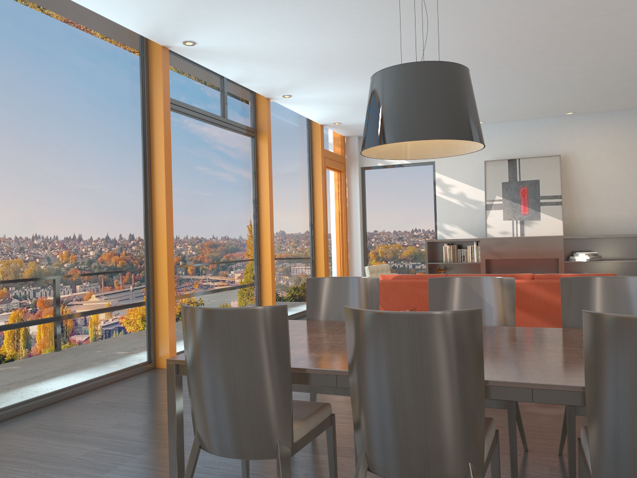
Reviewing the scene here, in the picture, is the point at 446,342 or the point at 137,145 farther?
the point at 137,145

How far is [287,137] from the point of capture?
8468 mm

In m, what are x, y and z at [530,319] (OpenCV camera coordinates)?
(1.88, 0.76, 4.88)

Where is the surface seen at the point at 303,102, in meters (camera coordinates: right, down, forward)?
(-0.21, -1.85, 7.75)

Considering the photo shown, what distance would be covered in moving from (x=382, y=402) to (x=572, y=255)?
8162 mm

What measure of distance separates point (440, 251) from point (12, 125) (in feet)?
24.0

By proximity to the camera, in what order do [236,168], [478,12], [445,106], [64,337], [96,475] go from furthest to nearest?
[236,168]
[478,12]
[64,337]
[96,475]
[445,106]

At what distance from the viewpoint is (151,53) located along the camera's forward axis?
5431 mm

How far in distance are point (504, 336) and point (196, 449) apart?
59.3 inches

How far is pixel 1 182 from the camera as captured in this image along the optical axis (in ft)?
13.0

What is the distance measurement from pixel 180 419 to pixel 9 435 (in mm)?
1905

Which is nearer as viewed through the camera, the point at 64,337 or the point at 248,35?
the point at 64,337

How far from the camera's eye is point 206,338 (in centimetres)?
204

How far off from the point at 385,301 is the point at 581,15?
314 centimetres

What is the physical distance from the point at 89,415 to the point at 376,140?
2970 mm

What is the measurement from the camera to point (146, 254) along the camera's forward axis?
537cm

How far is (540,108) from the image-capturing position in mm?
8539

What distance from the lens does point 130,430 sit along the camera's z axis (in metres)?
3.59

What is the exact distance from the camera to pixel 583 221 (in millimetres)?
9064

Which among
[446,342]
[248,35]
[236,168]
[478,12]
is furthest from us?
[236,168]

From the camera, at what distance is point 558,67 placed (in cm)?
646

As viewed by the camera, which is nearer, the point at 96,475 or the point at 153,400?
the point at 96,475

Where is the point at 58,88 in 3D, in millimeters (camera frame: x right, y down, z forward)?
(-2096, -1178, 4451)
